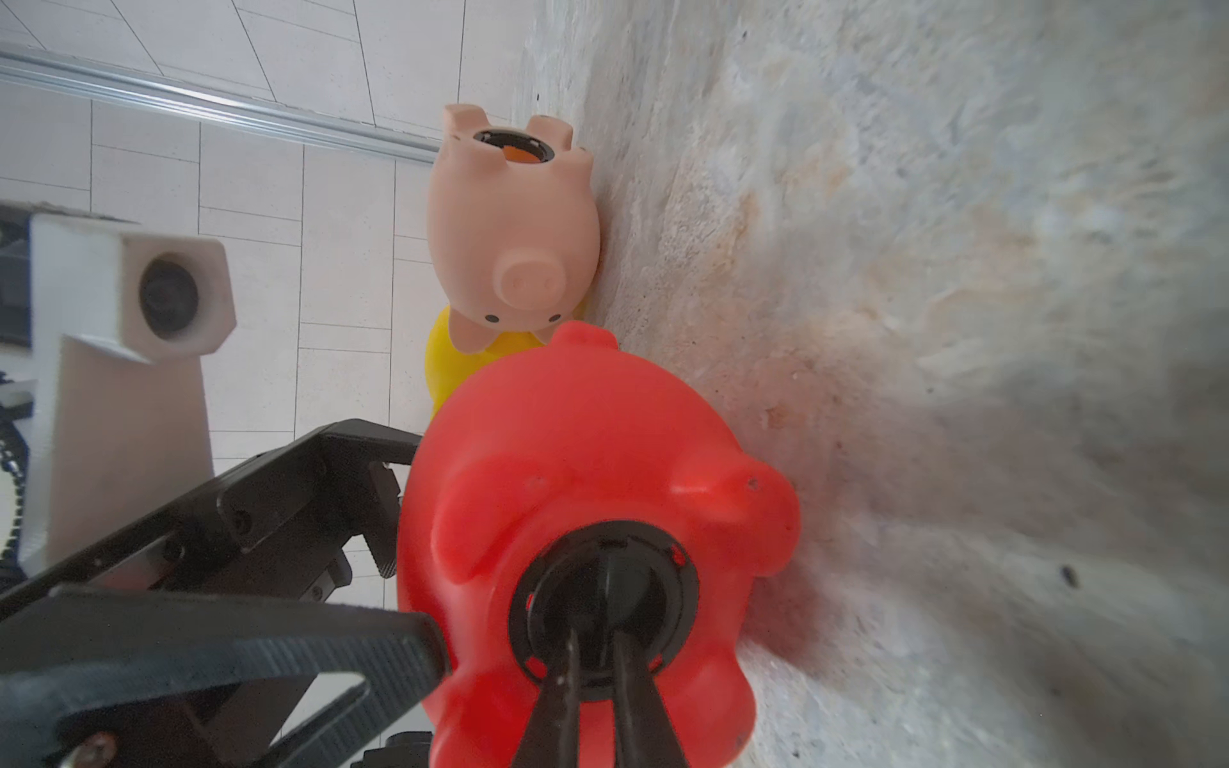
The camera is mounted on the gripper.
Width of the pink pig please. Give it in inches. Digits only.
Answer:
3.7
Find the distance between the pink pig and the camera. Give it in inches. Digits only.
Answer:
8.7
